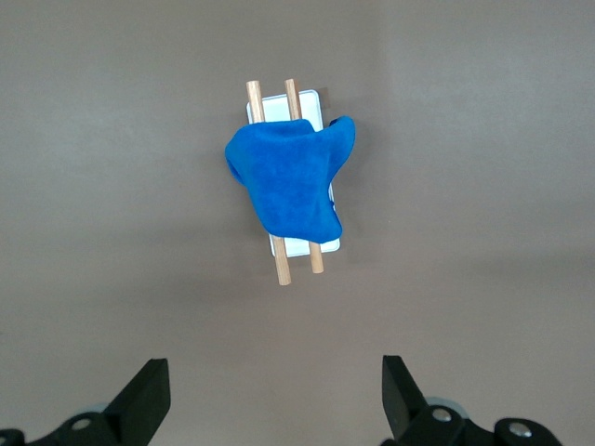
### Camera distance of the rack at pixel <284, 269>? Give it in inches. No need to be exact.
17 in

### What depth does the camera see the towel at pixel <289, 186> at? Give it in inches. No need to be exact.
16 in

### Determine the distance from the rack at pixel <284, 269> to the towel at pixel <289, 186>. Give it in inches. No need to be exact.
4 in

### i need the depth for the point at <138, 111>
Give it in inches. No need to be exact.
21 in

